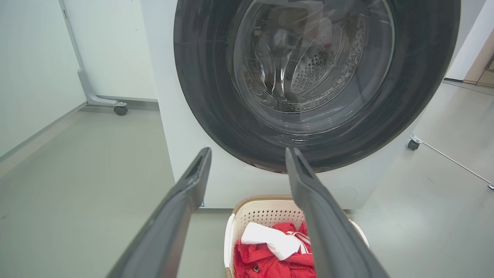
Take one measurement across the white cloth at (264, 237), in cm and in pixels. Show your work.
True size ≈ 13.1 cm
Edge pixels: (245, 229), (296, 252)
Size in the image = √((296 - 245)² + (252 - 229)²) = 56 px
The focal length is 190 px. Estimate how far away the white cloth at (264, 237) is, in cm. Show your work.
Distance = focal length × true size / size in the image = 190 × 13.1 / 56 = 44.4 cm
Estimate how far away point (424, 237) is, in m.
0.647
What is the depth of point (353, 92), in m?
0.412
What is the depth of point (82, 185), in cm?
63.8
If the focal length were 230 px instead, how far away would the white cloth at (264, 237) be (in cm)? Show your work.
Distance = focal length × true size / size in the image = 230 × 13.1 / 56 = 53.8 cm
